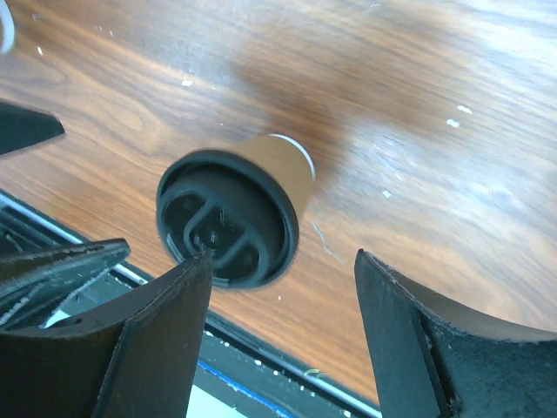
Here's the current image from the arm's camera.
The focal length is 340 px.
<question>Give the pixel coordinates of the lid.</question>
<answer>[226, 218]</answer>
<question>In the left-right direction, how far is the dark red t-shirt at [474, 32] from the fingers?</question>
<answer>I don't see any dark red t-shirt in this image.</answer>
